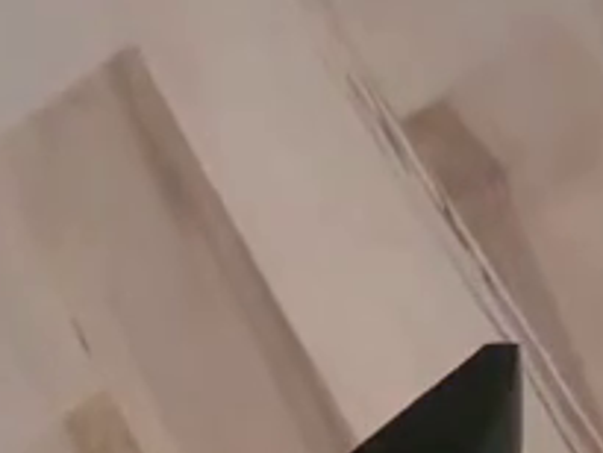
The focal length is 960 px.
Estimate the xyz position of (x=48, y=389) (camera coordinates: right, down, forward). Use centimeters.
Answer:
(-5.5, 3.7, 24.1)

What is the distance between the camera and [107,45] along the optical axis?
251 mm

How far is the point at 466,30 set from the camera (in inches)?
8.43

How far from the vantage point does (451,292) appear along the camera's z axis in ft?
0.673

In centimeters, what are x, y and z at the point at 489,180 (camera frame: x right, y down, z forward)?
(4.1, -1.0, 20.6)

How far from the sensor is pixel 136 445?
0.229 meters

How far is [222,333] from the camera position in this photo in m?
0.226

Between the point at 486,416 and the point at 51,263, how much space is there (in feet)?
0.586

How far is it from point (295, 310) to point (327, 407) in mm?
23

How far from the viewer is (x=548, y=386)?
19.3 centimetres

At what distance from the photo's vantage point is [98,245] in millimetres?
242

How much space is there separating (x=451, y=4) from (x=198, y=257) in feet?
0.267

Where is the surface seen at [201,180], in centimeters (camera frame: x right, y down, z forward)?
(-2.1, -1.1, 23.4)

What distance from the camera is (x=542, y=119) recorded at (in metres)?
0.203

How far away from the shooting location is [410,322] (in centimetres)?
20.8
